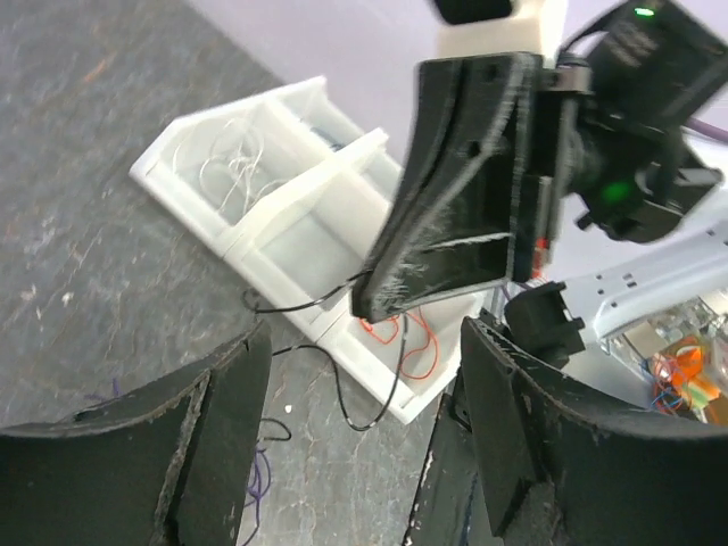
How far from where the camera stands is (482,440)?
12.0 centimetres

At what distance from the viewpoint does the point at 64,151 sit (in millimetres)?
425

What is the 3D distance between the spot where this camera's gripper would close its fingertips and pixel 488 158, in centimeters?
10.0

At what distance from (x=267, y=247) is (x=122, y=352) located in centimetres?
18.9

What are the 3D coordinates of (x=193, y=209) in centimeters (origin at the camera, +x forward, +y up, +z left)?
(42.2, 6.1, 16.8)

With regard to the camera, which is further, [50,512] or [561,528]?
[561,528]

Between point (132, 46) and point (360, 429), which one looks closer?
point (360, 429)

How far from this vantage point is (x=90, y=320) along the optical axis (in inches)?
13.87

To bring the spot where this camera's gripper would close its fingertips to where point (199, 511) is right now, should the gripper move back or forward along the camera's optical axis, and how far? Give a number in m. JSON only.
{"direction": "back", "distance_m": 0.063}

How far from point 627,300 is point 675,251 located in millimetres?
67

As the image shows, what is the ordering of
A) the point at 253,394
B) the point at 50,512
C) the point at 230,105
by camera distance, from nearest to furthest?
1. the point at 50,512
2. the point at 253,394
3. the point at 230,105

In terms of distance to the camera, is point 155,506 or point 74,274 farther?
point 74,274

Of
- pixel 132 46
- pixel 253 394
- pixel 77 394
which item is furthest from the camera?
pixel 132 46

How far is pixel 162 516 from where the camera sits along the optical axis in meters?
0.071

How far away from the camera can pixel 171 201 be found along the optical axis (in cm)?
42.1

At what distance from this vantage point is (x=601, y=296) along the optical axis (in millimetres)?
457

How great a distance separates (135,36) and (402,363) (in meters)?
0.544

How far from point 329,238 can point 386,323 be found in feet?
0.424

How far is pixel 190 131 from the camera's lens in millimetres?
434

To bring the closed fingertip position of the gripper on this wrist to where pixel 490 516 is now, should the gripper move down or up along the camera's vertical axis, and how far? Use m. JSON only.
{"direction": "down", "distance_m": 0.043}

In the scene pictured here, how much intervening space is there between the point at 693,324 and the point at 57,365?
93.4 cm

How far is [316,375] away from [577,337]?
10.75 inches

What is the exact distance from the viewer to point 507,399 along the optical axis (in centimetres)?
9.8

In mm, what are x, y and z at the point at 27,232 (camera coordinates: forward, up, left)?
(363, 34, 283)

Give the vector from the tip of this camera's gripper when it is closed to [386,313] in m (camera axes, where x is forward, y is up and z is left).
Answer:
(0.029, 0.004, -0.008)

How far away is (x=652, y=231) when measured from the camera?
11.41 inches

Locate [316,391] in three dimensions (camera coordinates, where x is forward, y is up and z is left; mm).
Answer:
(430, -114, 52)
